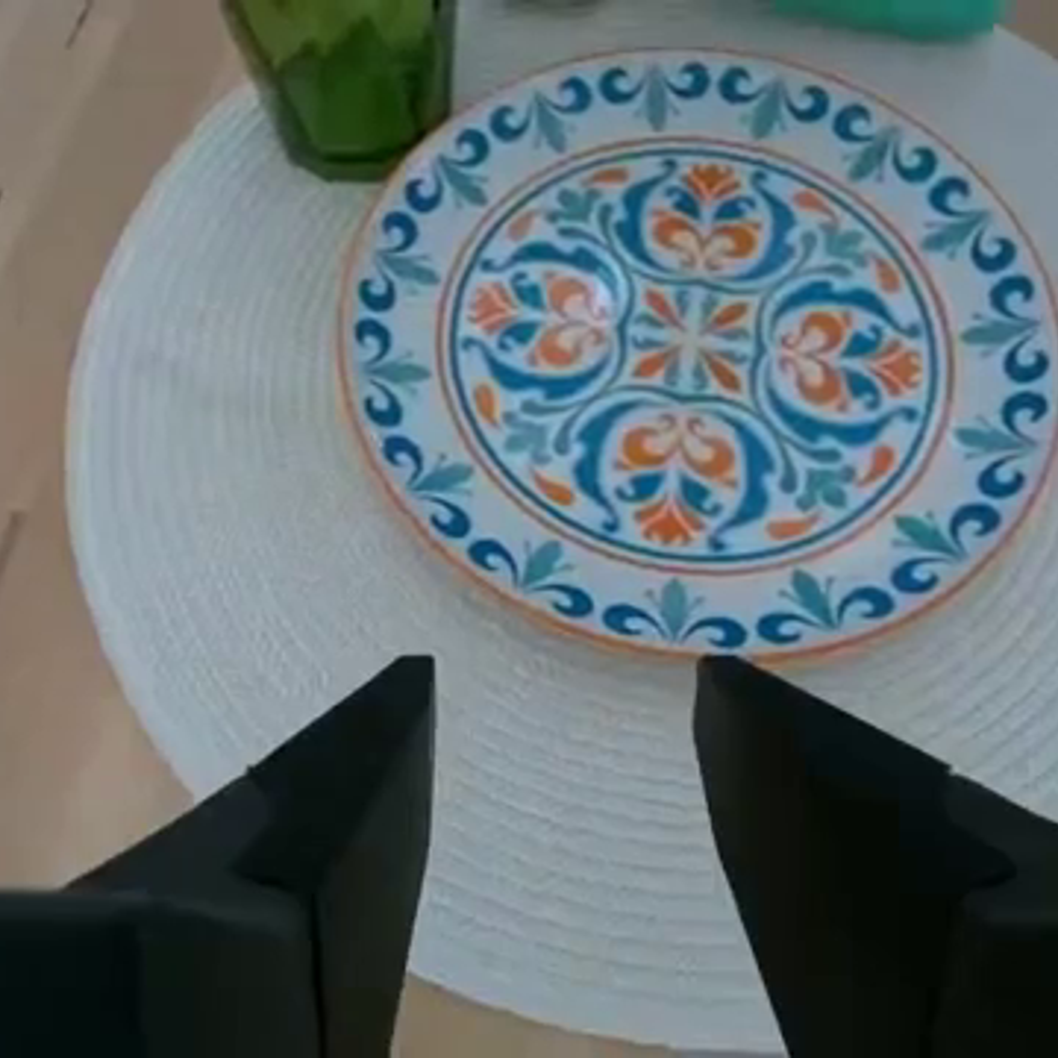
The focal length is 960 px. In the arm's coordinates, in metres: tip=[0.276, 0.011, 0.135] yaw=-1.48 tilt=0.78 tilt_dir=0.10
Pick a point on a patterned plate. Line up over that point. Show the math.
Patterned plate: at (700, 333)
Spot straight below the gripper: (531, 850)
Offset right in the picture ≈ 0.055 m
Offset up in the picture ≈ 0.148 m
Picture right, in the arm's axes = (cos(yaw), sin(yaw)) = (cos(-1.48), sin(-1.48)) = (0.091, -0.996)
Picture up, in the arm's axes = (-sin(yaw), cos(yaw)) = (0.996, 0.091)
Move = offset right × picture right + offset up × picture up = 0.055 × (0.091, -0.996) + 0.148 × (0.996, 0.091) = (0.152, -0.041) m
New position = tip + move = (0.276, 0.011) + (0.152, -0.041) = (0.428, -0.030) m
Length of the move = √(0.152² + (-0.041)²) = 0.157 m
Lined up to begin with (within 0.02 m)? 0.157 ≥ 0.02, so no
